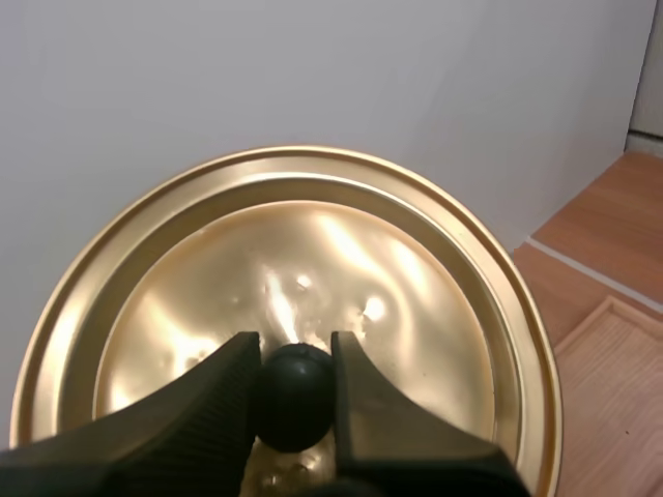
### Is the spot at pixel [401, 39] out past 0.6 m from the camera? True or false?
false

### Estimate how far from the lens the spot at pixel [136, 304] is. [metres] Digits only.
0.142

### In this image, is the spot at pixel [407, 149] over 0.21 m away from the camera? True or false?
true

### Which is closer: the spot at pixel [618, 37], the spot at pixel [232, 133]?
spot at pixel [232, 133]

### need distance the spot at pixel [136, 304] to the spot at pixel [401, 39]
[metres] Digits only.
0.294

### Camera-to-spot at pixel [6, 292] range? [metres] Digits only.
0.251

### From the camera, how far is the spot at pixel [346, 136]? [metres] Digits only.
0.346

